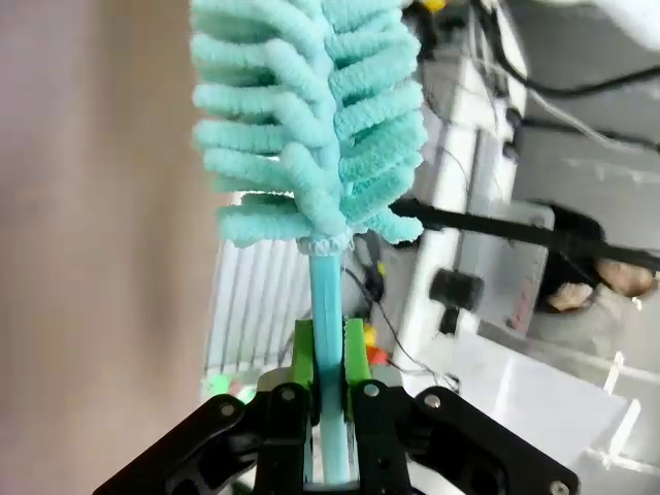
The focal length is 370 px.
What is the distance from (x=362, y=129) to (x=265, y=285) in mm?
476

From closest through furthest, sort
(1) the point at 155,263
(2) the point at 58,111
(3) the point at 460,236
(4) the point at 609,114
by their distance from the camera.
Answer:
(2) the point at 58,111 → (1) the point at 155,263 → (3) the point at 460,236 → (4) the point at 609,114

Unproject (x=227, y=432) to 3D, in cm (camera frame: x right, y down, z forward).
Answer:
(-2.8, 4.9, 9.1)

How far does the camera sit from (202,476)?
0.085m

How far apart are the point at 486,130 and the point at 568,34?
2.220 m

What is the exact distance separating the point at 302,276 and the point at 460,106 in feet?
1.581

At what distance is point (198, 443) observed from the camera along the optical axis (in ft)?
0.279

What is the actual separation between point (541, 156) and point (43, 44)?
2.652m

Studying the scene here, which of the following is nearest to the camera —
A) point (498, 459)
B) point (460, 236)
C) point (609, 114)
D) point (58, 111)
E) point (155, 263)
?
point (498, 459)

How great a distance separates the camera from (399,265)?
781 millimetres

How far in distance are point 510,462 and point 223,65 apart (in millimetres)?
122

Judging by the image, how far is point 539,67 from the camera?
7.193ft

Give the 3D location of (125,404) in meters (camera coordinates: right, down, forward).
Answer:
(-0.170, 0.125, 0.259)

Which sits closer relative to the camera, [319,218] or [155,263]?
[319,218]

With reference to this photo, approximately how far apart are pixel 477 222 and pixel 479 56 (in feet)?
1.709

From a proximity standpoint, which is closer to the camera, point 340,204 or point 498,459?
point 498,459

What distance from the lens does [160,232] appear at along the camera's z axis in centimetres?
26.3

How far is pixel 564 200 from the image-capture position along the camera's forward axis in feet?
6.890

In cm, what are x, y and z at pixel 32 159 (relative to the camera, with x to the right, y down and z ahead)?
(-18.7, -5.9, 17.5)

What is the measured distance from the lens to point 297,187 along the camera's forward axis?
0.089 meters

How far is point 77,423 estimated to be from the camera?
0.739ft

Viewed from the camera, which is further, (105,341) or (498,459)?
(105,341)

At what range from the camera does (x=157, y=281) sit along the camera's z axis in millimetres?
268
